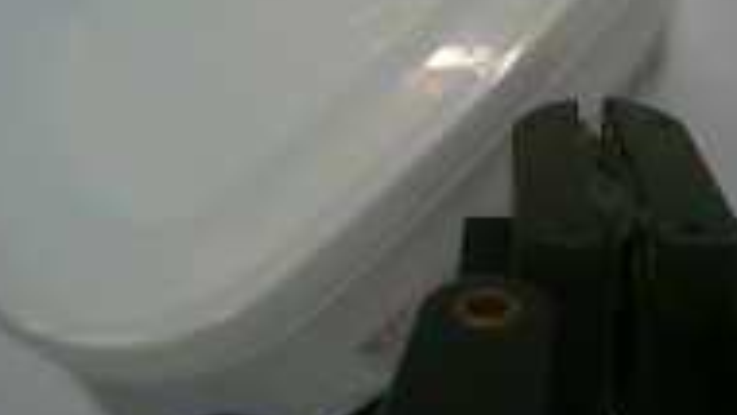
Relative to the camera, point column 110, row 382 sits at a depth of 17 cm.
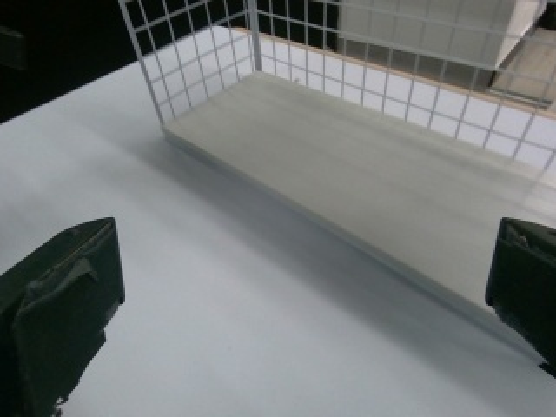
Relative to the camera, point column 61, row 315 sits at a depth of 6 cm.
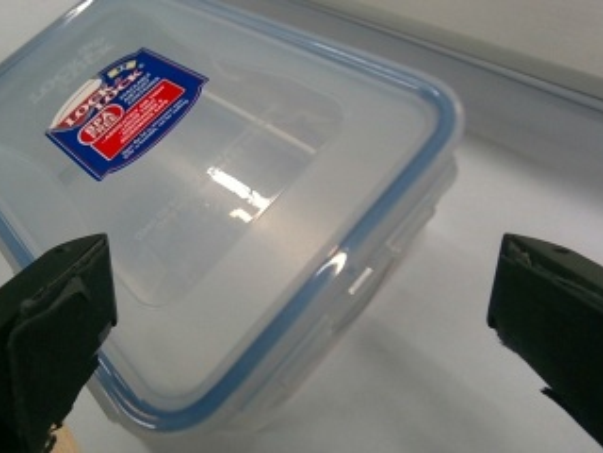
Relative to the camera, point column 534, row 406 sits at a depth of 14 cm.
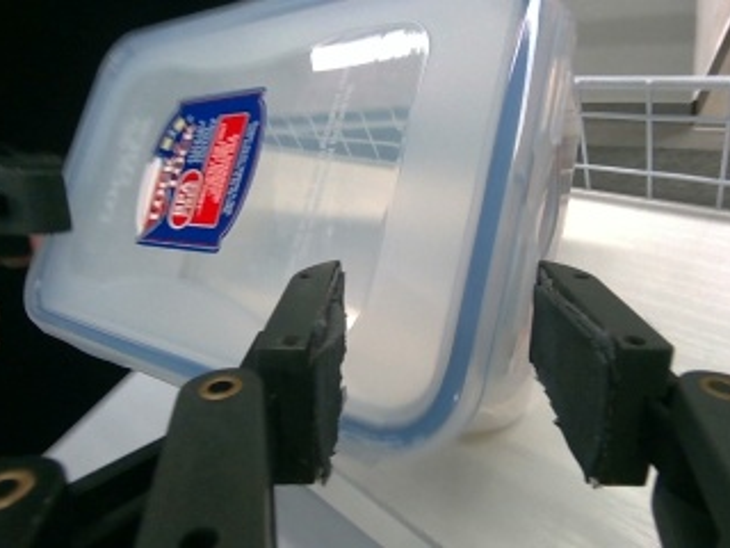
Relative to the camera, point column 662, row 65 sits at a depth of 140 cm.
